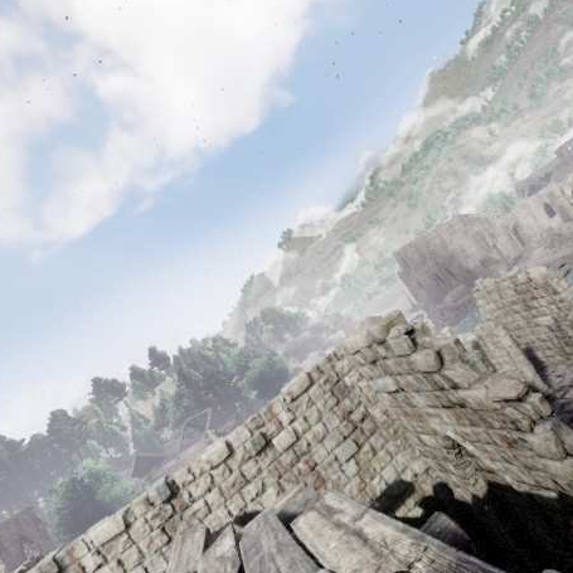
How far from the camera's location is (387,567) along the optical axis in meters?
2.77

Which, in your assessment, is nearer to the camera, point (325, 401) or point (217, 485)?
point (217, 485)

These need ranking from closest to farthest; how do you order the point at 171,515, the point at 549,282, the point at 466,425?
1. the point at 466,425
2. the point at 171,515
3. the point at 549,282

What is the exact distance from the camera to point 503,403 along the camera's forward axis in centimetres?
643

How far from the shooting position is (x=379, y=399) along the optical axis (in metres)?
10.5

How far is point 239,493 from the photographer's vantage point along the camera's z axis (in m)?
9.59

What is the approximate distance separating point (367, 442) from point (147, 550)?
5.64 meters

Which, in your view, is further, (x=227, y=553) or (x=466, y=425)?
(x=466, y=425)

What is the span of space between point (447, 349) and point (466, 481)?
363cm

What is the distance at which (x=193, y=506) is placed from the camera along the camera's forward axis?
30.7ft

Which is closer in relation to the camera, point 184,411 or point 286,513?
point 286,513

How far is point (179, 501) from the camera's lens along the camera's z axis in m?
9.33

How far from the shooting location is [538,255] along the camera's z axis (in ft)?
167

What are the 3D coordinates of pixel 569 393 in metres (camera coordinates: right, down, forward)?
(11.01, 4.19, 14.47)

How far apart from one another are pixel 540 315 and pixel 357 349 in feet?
38.5

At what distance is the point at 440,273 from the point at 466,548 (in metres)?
73.8

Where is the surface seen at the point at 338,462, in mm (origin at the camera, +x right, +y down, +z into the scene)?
(1380, 4607, 10228)

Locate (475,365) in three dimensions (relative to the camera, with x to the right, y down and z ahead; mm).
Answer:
(3472, 1469, 7011)

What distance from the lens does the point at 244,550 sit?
5617 millimetres

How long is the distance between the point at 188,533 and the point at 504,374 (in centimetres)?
674

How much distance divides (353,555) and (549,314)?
17061mm

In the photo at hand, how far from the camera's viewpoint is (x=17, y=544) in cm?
2748

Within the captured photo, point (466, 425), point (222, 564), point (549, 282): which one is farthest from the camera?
point (549, 282)
